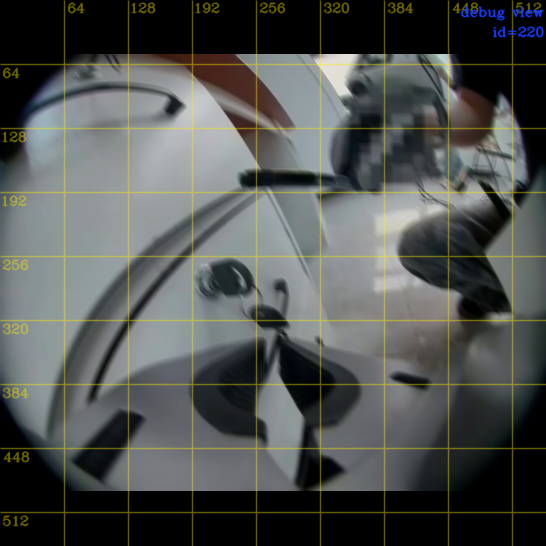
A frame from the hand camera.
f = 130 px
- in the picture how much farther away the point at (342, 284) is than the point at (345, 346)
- 17 centimeters
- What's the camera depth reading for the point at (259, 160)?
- 52 centimeters
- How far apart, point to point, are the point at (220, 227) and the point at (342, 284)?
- 56 centimeters
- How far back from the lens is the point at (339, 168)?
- 9 centimeters
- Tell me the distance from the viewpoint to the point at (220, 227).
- 10 centimeters
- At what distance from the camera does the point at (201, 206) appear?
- 7 centimeters
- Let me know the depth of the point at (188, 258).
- 7 centimeters
